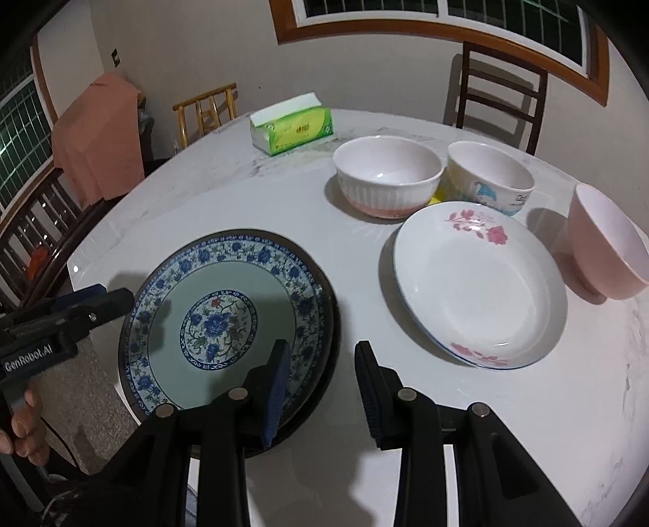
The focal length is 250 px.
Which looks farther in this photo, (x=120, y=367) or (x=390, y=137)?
(x=390, y=137)

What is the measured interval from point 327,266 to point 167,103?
2.174 m

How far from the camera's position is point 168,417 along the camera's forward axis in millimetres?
60

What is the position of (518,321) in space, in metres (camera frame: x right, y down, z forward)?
(0.170, 0.035, 0.162)

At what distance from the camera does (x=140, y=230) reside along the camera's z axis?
33.2 cm

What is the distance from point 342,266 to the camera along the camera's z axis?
0.226 metres

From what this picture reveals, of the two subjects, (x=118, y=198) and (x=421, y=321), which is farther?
(x=118, y=198)

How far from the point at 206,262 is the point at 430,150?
10.45 inches

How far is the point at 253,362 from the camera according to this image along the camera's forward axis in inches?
6.78

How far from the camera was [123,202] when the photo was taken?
43.6 cm

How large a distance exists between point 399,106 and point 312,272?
1085 millimetres

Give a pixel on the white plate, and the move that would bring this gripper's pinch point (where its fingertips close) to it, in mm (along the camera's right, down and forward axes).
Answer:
(483, 292), offset (143, -26, 58)

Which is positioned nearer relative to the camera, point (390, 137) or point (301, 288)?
point (301, 288)

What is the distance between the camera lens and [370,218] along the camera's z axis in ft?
0.859

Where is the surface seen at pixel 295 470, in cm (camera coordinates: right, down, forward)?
(-1.7, 12.7, 13.1)

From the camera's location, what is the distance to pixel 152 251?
28.9 cm

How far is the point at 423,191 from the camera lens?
201 millimetres

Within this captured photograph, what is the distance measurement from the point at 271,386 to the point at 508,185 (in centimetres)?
34.6
